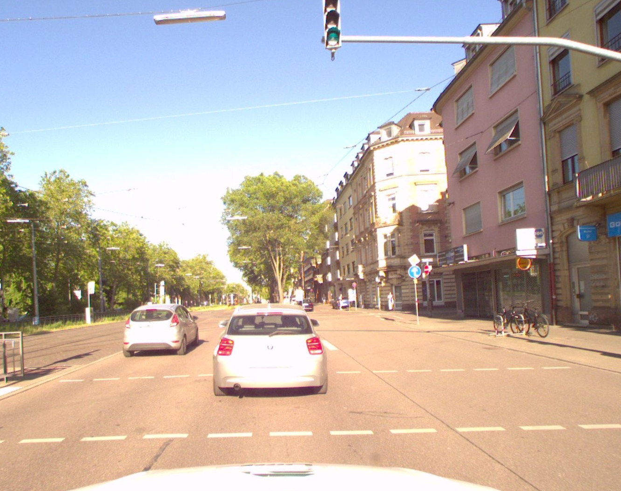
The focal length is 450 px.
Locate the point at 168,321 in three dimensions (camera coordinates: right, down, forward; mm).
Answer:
(-3775, 1966, 11395)

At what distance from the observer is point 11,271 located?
46704mm

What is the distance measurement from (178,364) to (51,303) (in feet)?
149

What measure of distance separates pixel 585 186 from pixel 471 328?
6274 millimetres

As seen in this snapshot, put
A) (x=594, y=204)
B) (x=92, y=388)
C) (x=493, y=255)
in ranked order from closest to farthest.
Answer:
1. (x=92, y=388)
2. (x=594, y=204)
3. (x=493, y=255)

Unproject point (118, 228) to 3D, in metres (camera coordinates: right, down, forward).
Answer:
(-32.81, -2.67, 74.26)

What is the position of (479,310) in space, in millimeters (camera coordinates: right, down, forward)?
(8894, 3536, 24930)

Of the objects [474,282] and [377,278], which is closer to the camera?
[474,282]

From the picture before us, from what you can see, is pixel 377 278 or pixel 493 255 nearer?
pixel 493 255

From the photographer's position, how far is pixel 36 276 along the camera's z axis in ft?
152

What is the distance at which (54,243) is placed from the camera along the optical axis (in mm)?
51193

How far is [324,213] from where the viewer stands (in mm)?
60263

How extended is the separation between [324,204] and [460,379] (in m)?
52.2

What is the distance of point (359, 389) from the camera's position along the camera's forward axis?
7.11 m

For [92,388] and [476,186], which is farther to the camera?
[476,186]

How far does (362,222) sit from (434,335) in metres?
36.9

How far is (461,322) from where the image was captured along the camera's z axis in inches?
861

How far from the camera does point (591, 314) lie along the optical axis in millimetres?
16439

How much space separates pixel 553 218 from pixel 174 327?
49.7 ft

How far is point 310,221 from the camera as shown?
183 feet

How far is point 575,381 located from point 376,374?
10.7 feet

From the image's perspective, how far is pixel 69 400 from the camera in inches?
254

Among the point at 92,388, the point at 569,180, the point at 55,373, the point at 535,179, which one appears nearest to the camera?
the point at 92,388
